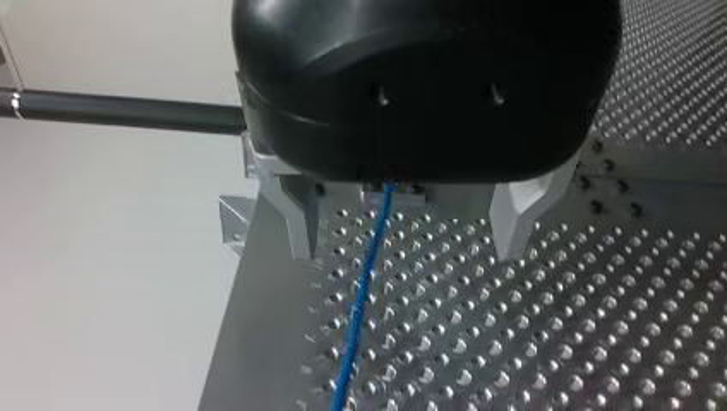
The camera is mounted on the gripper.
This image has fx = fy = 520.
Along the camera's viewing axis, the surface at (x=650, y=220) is 39 cm out.
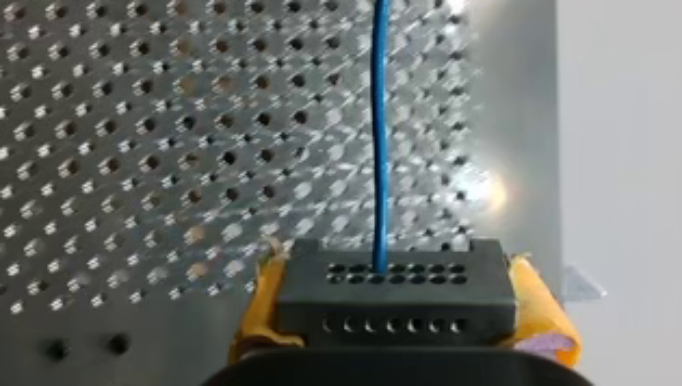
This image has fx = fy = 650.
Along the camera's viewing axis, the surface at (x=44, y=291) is 36 cm out.
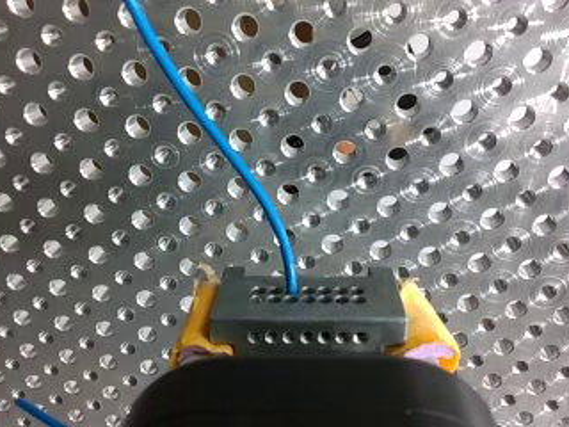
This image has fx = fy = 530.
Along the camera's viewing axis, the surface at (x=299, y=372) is 8 cm out.
